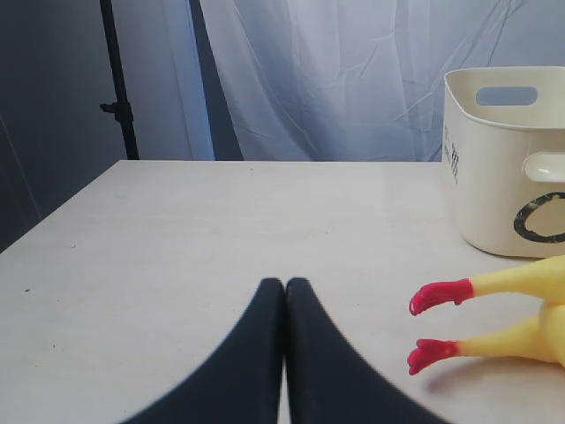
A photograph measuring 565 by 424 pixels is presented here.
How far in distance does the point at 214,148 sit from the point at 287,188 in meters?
0.541

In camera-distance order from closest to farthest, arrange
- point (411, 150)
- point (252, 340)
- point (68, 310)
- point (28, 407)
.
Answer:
1. point (252, 340)
2. point (28, 407)
3. point (68, 310)
4. point (411, 150)

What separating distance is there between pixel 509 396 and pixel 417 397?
65mm

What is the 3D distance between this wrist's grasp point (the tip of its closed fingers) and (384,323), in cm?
29.0

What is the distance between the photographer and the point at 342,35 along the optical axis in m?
0.771

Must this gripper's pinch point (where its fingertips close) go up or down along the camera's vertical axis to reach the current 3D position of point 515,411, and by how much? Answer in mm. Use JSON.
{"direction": "down", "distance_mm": 119}

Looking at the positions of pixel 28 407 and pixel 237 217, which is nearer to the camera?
pixel 28 407

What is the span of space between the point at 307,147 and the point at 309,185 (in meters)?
0.345

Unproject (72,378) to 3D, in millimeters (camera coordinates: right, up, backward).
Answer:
(-168, -150, -355)

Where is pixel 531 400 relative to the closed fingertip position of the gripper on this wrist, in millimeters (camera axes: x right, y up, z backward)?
(174, -115, -189)

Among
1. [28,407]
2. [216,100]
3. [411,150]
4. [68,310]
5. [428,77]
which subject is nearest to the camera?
[28,407]

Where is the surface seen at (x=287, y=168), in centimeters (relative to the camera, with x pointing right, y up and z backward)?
(1.0, 3.8, -69.0)

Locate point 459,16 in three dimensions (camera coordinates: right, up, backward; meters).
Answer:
(0.293, 0.289, -0.721)

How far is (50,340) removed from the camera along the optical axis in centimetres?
39.4

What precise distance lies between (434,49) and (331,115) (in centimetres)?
21.9

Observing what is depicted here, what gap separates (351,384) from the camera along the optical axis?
69 millimetres

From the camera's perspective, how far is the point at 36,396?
34.2cm

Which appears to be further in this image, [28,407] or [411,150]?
[411,150]

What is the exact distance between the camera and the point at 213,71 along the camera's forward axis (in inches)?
39.85

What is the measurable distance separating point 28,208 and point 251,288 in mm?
1278

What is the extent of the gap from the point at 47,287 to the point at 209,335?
200 millimetres

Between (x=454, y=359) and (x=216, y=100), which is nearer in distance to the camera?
(x=454, y=359)

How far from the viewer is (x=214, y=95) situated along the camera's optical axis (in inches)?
41.52

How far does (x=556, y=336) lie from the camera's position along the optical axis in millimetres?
300

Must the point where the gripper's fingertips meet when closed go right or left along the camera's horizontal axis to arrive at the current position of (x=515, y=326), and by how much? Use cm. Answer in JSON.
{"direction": "right", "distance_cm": 17.5}

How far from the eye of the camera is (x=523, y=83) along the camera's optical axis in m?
0.583

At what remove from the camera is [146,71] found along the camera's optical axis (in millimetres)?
1110
